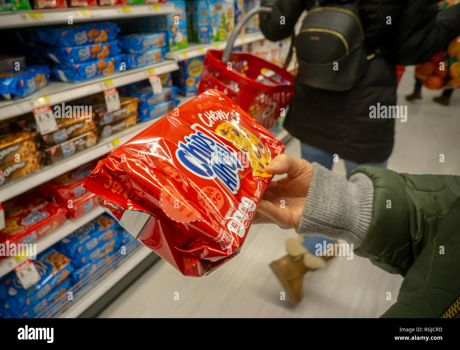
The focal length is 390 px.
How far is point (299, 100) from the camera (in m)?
1.146
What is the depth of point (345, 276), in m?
1.409
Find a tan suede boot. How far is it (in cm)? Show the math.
Pixel: (295, 268)
Endpoints: (289, 297), (302, 239)
Span in the image = √((302 − 289)² + (297 − 239)²) = 59 px
Actual span ≈ 20.8 cm
Depth = focal length × actual span / span in the image = 390 × 20.8 / 59 = 137.5 cm
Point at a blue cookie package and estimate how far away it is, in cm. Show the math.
Pixel: (76, 34)
Endpoints: (32, 36), (119, 31)
Span in the image = √((119 − 32)² + (36 − 31)²) = 87 px
Actual span ≈ 25.6 cm
Depth = focal length × actual span / span in the image = 390 × 25.6 / 87 = 114.8 cm
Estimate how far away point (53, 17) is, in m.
1.004
